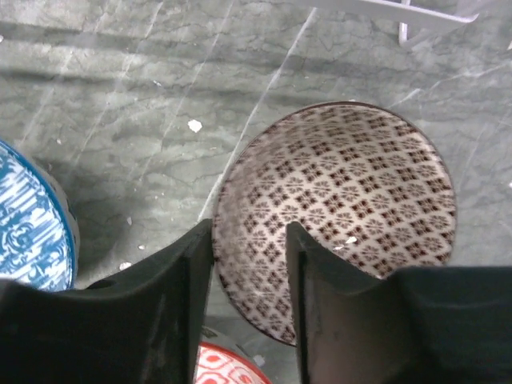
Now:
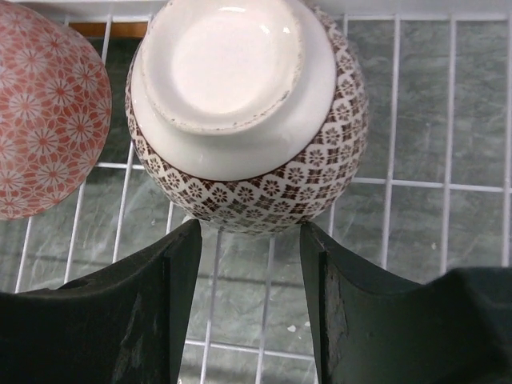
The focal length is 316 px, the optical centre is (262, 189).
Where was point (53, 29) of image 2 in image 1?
out of view
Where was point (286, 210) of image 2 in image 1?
moved
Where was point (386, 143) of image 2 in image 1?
out of view
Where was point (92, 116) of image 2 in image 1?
out of view
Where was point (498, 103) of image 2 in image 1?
out of view
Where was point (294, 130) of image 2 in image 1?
out of view
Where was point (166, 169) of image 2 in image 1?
out of view
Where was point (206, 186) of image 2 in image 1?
moved
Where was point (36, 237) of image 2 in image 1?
out of view
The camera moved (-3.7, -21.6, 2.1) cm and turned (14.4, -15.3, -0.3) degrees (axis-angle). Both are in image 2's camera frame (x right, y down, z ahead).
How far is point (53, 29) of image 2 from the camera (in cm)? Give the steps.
Match in image 1: out of view, so can't triangulate
Estimated depth ≈ 15.3 cm
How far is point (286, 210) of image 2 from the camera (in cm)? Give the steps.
Match in image 1: it moved, so can't triangulate
Estimated depth ≈ 11.9 cm
